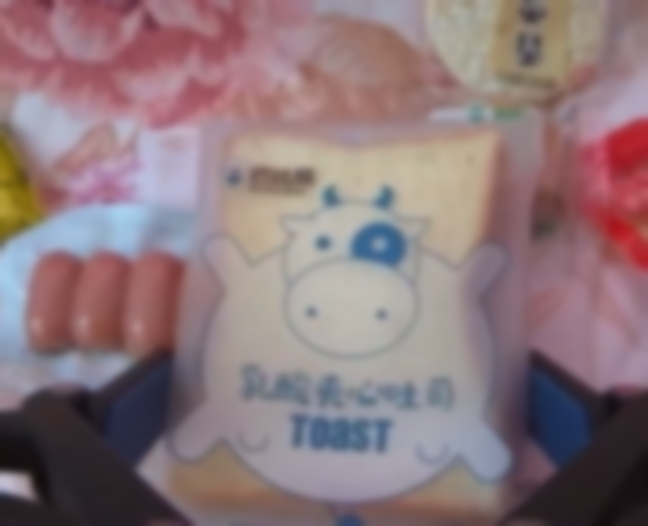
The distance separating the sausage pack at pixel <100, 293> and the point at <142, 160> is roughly 0.063 m.
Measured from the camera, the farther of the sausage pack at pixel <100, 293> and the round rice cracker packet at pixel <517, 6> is the round rice cracker packet.
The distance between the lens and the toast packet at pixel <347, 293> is 0.146 m.
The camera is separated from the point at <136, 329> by 0.165 m.
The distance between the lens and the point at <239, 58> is 0.226 m.
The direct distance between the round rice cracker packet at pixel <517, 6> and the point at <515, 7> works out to 0.001 m.
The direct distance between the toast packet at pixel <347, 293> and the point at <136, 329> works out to 0.061 m.
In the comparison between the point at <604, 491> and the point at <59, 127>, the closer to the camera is the point at <604, 491>.
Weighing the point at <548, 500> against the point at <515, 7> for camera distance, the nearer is the point at <548, 500>.
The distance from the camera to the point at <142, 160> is 0.212 m.
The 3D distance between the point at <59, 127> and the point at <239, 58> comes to 0.075 m.
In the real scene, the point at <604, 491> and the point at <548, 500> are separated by 0.008 m, point to point.
